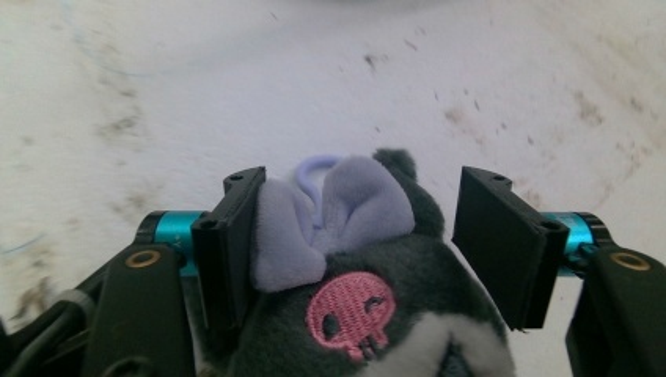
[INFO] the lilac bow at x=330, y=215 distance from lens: 11.5 centimeters.
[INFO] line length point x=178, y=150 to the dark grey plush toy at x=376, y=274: 9.8 centimeters.
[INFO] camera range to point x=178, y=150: 14.2 centimeters.
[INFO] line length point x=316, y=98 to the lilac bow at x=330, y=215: 7.0 centimeters.
